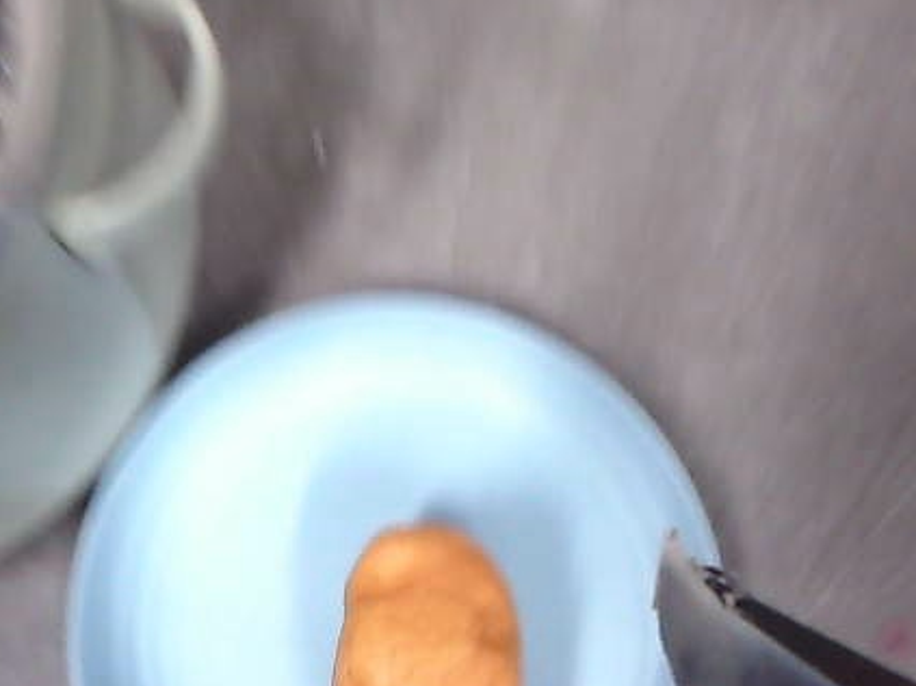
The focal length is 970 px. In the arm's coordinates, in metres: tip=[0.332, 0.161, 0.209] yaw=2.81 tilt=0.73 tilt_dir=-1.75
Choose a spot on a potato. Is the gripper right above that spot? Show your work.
Potato: at (427, 669)
Spot straight below the gripper: (386, 664)
Gap right in the picture ≈ 0.010 m
Gap up in the picture ≈ -0.002 m
Picture right, in the arm's axes = (cos(yaw), sin(yaw)) = (cos(2.81), sin(2.81)) = (-0.946, 0.326)
Picture up, in the arm's axes = (-sin(yaw), cos(yaw)) = (-0.326, -0.946)
Move = gap right × picture right + gap up × picture up = 0.010 × (-0.946, 0.326) + (-0.002) × (-0.326, -0.946) = (-0.009, 0.005) m
Target = tip + move = (0.332, 0.161) + (-0.009, 0.005) = (0.323, 0.166) m
Distance to move = √((-0.009)² + 0.005²) = 0.010 m
Lined up (within 0.02 m)? 0.010 < 0.02, so yes
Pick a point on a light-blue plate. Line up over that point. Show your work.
Light-blue plate: at (349, 418)
Spot straight below the gripper: (386, 664)
Gap right in the picture ≈ -0.015 m
Gap up in the picture ≈ 0.085 m
Picture right, in the arm's axes = (cos(yaw), sin(yaw)) = (cos(2.81), sin(2.81)) = (-0.946, 0.326)
Picture up, in the arm's axes = (-sin(yaw), cos(yaw)) = (-0.326, -0.946)
Move = gap right × picture right + gap up × picture up = -0.015 × (-0.946, 0.326) + 0.085 × (-0.326, -0.946) = (-0.014, -0.085) m
Target = tip + move = (0.332, 0.161) + (-0.014, -0.085) = (0.318, 0.076) m
Distance to move = √((-0.014)² + (-0.085)²) = 0.086 m
Lined up already (within 0.02 m)? 0.086 ≥ 0.02, so no
